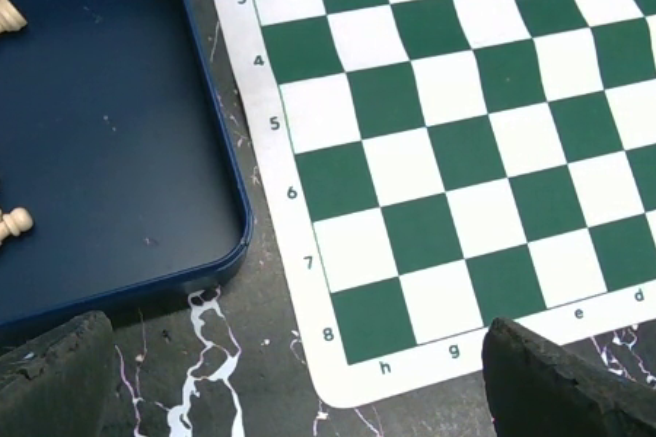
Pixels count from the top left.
L/R of the blue tray at pixel 79,108 w.r.t. gripper = Left.
the blue tray at pixel 79,108 offset from the gripper tips along pointing direction = 17.6 centimeters.
end effector lateral offset to the board at pixel 547,163 = Right 13.4 centimeters.
